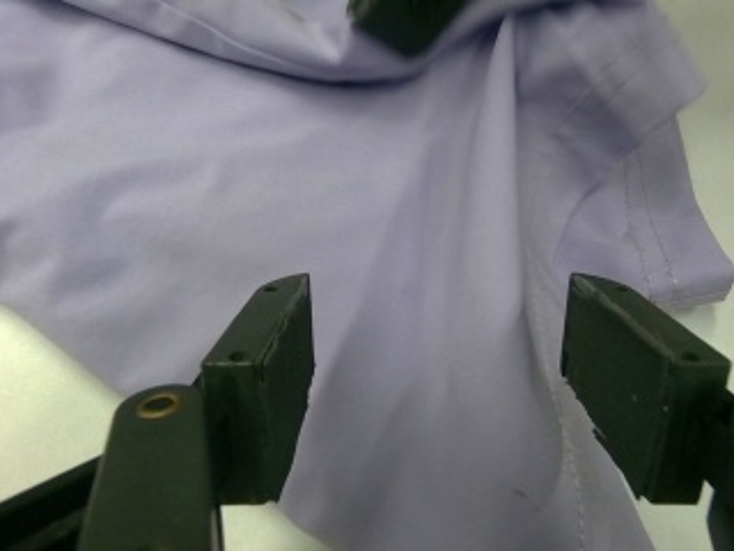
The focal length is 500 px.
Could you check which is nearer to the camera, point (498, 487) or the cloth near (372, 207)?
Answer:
Point (498, 487)
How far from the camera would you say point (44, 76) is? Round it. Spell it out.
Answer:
Eighteen centimetres
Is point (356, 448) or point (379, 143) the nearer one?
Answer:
Point (356, 448)
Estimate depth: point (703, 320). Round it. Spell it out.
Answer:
Fourteen centimetres
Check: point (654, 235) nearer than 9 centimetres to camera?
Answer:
No
